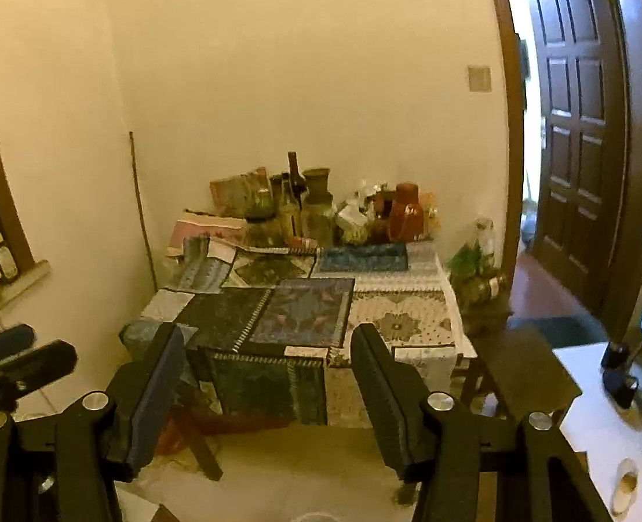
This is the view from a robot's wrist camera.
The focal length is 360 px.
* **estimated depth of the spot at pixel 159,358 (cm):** 10
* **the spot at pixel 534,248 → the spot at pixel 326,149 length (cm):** 185
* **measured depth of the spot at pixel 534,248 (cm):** 224
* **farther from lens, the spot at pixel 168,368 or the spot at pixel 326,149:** spot at pixel 326,149
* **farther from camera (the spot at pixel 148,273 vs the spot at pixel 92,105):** spot at pixel 148,273
